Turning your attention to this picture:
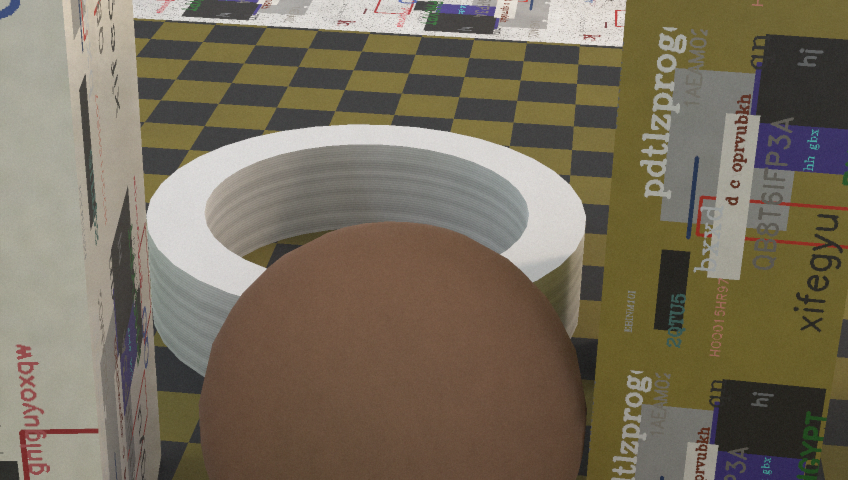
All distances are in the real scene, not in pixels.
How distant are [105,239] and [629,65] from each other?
83 millimetres

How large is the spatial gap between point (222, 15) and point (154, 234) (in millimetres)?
2181

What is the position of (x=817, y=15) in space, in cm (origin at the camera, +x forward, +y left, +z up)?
(22.4, -5.6, 3.2)

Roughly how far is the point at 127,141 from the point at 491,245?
149mm

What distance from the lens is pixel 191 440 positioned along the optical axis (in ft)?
1.057

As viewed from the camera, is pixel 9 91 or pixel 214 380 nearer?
pixel 9 91

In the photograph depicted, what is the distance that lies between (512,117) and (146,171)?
0.115 metres

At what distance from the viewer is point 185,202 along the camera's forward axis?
1.208 feet

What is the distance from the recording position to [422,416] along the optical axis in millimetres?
239

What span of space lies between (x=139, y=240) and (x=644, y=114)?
0.322ft

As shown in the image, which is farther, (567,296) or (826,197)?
(567,296)

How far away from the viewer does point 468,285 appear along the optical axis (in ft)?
0.823

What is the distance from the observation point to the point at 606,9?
2.560 metres

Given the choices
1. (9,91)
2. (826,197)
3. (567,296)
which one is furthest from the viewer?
(567,296)

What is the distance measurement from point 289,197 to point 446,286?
0.519 ft

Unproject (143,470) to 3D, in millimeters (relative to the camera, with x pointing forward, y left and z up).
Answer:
(285, 51, -42)

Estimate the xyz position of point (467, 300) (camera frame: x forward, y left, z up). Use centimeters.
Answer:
(24.8, -0.7, -1.0)

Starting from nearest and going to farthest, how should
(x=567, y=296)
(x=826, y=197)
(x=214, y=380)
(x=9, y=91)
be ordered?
1. (x=9, y=91)
2. (x=826, y=197)
3. (x=214, y=380)
4. (x=567, y=296)

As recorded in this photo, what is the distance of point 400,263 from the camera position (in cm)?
25.1

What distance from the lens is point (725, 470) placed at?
0.260 m

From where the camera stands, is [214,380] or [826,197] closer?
[826,197]

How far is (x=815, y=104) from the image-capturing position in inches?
9.04

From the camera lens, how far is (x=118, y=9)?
0.834 feet
